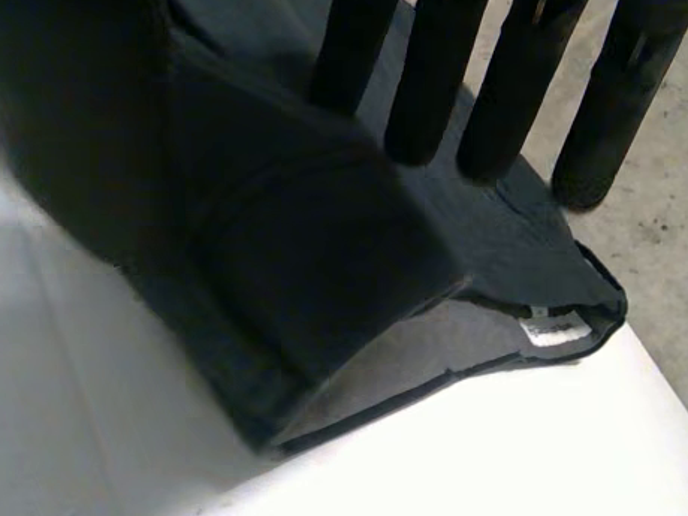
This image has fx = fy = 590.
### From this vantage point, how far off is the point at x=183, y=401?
13.8 centimetres

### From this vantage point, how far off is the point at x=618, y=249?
57.4 centimetres

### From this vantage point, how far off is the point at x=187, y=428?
13.5 centimetres

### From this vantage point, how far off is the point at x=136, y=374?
13.3 centimetres

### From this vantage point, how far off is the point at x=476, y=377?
25.3 centimetres

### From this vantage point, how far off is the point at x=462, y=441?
21.4 centimetres

